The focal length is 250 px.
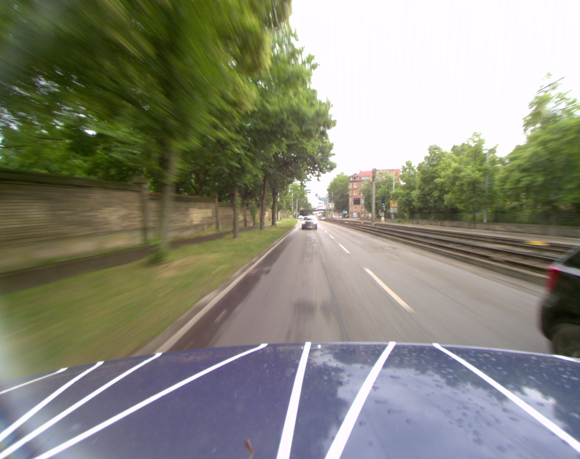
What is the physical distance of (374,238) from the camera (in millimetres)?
16627

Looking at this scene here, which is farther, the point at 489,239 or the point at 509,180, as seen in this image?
the point at 509,180

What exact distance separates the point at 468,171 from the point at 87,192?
104ft

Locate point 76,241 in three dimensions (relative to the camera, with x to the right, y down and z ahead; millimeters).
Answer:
(-6749, 377, 8571)

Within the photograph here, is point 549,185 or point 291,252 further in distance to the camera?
point 549,185

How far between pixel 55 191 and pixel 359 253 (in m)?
10.4

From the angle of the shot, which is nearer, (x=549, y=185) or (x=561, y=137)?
(x=561, y=137)

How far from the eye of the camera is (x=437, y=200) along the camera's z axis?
3720 cm

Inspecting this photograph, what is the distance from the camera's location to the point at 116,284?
228 inches

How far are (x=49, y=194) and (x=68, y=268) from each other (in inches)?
86.8

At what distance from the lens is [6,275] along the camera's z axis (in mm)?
6753

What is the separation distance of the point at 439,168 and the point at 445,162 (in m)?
1.91

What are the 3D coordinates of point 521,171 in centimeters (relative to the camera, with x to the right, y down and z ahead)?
(1861, -460, 1827)

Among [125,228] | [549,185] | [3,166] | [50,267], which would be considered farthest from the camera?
[3,166]

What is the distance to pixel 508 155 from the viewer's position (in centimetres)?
2071

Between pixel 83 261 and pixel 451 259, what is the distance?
11991 millimetres

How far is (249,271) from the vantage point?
7213 millimetres

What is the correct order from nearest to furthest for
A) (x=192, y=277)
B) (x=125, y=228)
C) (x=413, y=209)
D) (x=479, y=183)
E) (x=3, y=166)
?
(x=192, y=277) < (x=125, y=228) < (x=479, y=183) < (x=3, y=166) < (x=413, y=209)

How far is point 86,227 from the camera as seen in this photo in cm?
892

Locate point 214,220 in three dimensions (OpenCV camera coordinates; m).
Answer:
(-5.76, -0.74, 20.04)

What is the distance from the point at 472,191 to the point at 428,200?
1211 cm

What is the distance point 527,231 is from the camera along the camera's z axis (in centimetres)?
1980

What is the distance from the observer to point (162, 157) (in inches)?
241
